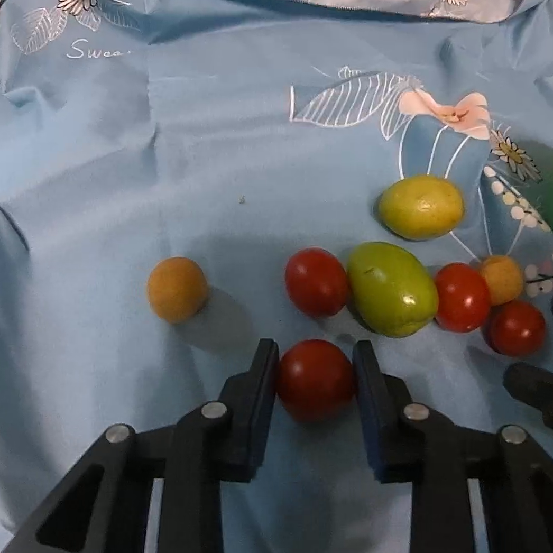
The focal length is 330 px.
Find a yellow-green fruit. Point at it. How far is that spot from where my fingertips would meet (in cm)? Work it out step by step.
Where the fingertips would meet: at (319, 352), depth: about 13.1 cm
Yellow-green fruit: at (420, 206), depth: about 15.0 cm
Ahead = object depth - fingertip depth = 15.0 - 13.1 = 1.9 cm
Right of the fingertips: about 4.9 cm
Down from the fingertips: about -6.4 cm
Total distance = sqrt(ahead^2 + right^2 + down^2) = sqrt(1.9^2 + 4.9^2 + (-6.4)^2) = 8.3 cm
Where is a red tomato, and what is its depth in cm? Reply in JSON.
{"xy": [315, 378], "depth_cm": 10.2}
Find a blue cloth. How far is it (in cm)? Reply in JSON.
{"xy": [159, 134], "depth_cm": 14.9}
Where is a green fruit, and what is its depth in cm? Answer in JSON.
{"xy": [390, 295], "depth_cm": 12.2}
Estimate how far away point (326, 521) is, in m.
0.095
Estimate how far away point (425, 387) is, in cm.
12.9
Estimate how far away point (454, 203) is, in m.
0.153
